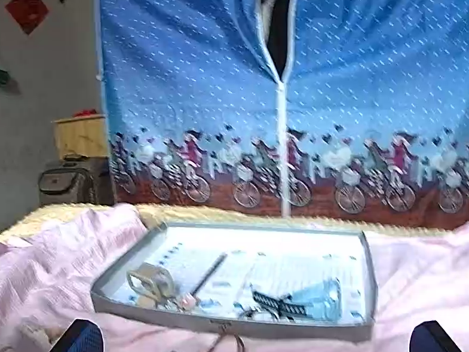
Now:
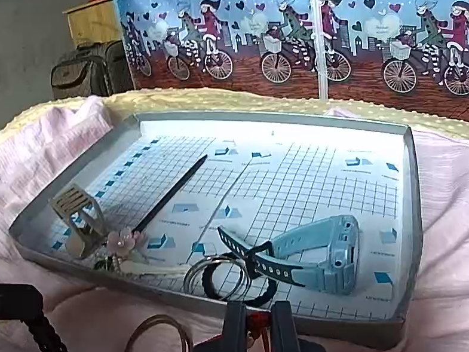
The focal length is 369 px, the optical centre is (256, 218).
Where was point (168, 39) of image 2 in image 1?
[154, 162]
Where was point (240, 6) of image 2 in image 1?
[219, 138]
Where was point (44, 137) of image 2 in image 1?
[86, 231]
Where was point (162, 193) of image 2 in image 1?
[200, 275]
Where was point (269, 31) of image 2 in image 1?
[242, 161]
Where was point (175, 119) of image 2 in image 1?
[196, 227]
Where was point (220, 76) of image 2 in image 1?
[198, 199]
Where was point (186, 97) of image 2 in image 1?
[190, 213]
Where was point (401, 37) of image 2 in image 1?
[352, 166]
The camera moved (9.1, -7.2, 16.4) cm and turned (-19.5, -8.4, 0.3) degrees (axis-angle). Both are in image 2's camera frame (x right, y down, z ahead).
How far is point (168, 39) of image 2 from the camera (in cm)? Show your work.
Match in image 1: (154, 162)
Lens distortion: too large to triangulate
Depth by eye ≈ 111.4 cm
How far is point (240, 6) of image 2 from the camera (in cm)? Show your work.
Match in image 1: (219, 138)
Lens distortion: too large to triangulate
Depth by eye ≈ 95.0 cm
